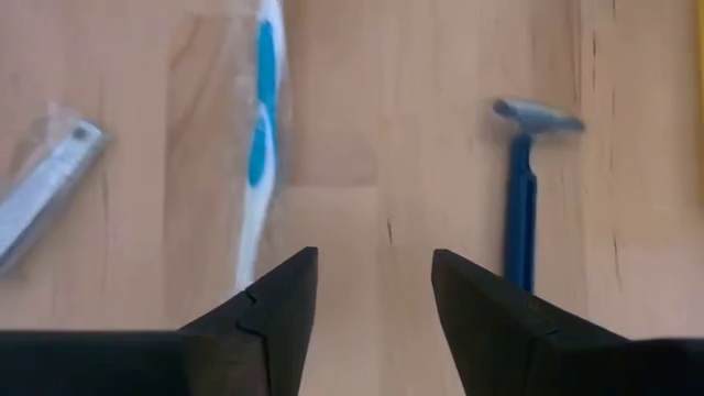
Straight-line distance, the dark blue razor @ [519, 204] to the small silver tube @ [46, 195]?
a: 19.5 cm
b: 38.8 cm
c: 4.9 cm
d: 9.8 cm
a
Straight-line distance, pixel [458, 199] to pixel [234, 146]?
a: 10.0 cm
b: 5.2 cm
a
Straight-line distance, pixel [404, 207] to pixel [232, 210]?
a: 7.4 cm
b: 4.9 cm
a
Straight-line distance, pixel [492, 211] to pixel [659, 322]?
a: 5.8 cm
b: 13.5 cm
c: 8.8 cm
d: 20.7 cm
c
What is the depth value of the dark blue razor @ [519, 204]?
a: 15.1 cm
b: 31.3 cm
a
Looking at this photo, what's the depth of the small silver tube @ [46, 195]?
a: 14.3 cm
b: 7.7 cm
a
